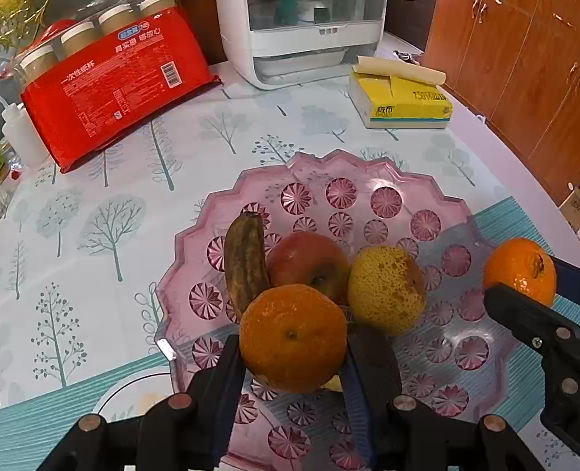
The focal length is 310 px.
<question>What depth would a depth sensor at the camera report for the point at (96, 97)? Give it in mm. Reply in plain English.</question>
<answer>I'd say 347 millimeters.</answer>
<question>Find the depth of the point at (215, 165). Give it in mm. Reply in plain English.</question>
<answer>It's 371 millimeters away.</answer>
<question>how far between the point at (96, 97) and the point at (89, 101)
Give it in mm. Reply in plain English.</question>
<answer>It's about 12 millimeters.</answer>
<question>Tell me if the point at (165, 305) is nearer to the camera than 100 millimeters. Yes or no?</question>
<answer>No</answer>
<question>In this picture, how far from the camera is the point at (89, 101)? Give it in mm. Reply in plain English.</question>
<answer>I'd say 342 millimeters.</answer>
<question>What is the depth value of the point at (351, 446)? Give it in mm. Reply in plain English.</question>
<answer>Roughly 169 millimeters from the viewpoint.</answer>
